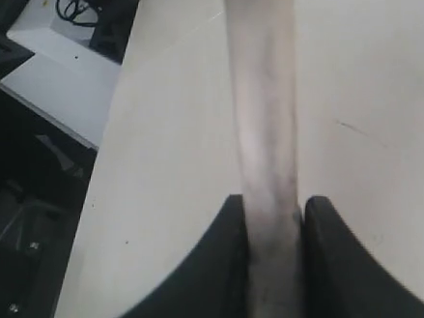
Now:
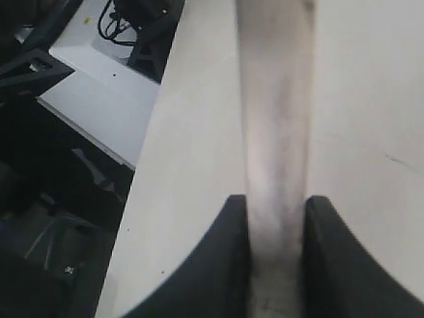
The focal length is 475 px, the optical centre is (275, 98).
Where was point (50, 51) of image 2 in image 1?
[8, 35]
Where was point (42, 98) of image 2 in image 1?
[3, 82]
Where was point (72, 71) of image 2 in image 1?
[33, 54]
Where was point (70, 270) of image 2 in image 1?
[34, 245]
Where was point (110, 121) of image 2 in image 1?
[74, 104]
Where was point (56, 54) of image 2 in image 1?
[14, 38]
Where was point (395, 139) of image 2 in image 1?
[344, 105]
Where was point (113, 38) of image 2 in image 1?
[73, 19]
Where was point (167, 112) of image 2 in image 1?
[129, 91]
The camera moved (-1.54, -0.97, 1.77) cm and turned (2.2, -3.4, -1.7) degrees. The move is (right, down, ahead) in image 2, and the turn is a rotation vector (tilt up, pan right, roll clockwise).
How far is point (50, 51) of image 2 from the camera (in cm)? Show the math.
In image 1: (8, 35)
Lens distortion: small
Corrected for the turn = (8, 35) rotated by (-2.2, 3.4, 1.7) degrees = (47, 48)
Shift in x = 47 - 50 = -3 px, too small to triangulate
Estimated depth ≈ 123.3 cm
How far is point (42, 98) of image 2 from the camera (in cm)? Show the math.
In image 1: (3, 82)
Lens distortion: small
Corrected for the turn = (3, 82) rotated by (-2.2, 3.4, 1.7) degrees = (40, 93)
Shift in y = 93 - 98 = -5 px, too small to triangulate
Estimated depth ≈ 128.7 cm
